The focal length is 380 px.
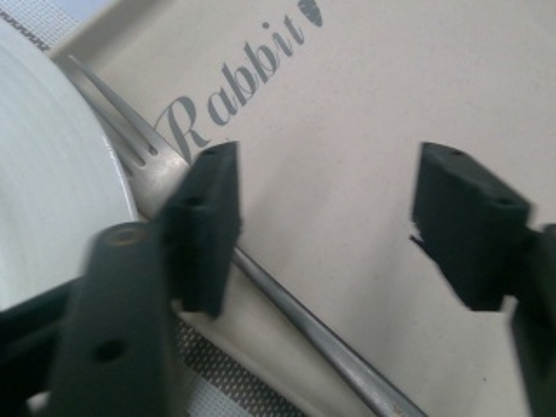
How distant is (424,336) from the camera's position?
0.137 m

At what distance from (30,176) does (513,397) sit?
17.8 cm

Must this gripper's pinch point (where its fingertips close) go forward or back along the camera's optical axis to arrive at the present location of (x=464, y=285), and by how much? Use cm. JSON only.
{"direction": "back", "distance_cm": 2.1}

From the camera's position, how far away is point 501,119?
0.522 ft

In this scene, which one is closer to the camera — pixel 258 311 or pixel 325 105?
pixel 258 311

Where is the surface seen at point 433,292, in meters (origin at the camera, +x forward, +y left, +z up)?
(0.141, -0.060, -0.032)

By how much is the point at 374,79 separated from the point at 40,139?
0.122 meters

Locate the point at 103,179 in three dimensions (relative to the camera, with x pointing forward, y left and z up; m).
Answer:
(0.105, 0.047, 0.008)

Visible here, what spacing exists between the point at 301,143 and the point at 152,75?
0.205 ft

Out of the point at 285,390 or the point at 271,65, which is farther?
the point at 271,65

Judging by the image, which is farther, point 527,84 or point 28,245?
point 527,84

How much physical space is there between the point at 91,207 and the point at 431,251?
0.093 metres

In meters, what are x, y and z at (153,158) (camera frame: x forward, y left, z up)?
(0.140, 0.045, 0.018)

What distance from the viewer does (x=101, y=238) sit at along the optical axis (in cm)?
7.9

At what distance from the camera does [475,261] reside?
3.22 inches

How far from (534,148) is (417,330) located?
0.318 feet

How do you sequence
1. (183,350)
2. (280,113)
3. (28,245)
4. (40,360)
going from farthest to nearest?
1. (280,113)
2. (183,350)
3. (28,245)
4. (40,360)

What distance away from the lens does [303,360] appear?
0.423 feet

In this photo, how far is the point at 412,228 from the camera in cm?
14.5

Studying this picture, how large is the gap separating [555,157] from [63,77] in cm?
19.0

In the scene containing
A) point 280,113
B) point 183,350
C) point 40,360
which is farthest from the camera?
point 280,113

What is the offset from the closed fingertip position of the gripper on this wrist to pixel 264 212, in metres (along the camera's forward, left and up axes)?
(0.034, 0.017, -0.006)

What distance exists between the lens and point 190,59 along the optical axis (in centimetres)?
15.1

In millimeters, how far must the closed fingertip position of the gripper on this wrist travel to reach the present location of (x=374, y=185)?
48

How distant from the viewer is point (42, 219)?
106 mm

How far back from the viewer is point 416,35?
163 mm

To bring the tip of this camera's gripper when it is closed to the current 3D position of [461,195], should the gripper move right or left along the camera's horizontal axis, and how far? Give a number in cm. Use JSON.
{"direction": "right", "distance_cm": 3.1}
